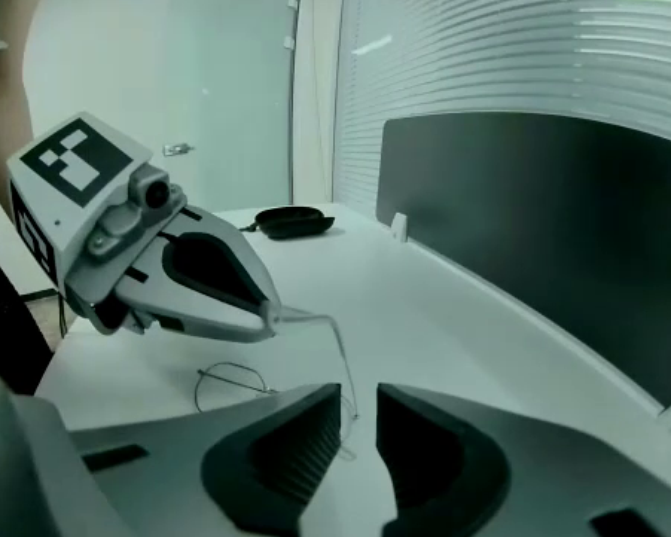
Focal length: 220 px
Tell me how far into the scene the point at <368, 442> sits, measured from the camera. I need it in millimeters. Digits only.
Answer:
130
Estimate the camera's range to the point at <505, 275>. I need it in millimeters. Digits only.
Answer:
253
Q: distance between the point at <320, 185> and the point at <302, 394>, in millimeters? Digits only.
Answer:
1745
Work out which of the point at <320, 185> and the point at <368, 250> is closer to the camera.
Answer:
point at <368, 250>
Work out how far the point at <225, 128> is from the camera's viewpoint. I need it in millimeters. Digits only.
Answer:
1230
